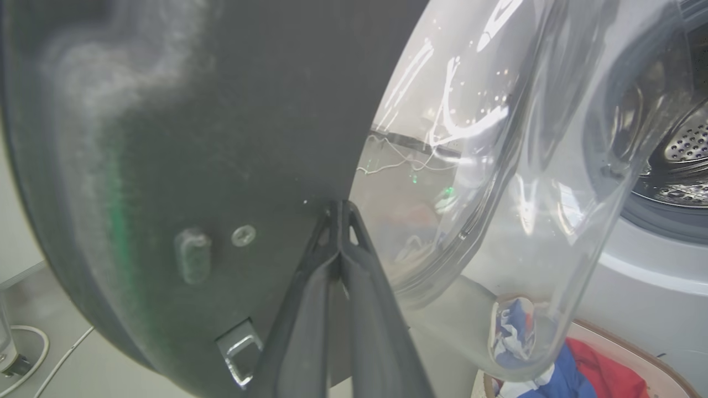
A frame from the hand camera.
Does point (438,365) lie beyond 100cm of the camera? no
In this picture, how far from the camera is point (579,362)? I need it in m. 0.436m
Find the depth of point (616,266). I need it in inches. 16.7in
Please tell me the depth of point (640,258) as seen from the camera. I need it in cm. 40.5cm
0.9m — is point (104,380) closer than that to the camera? yes
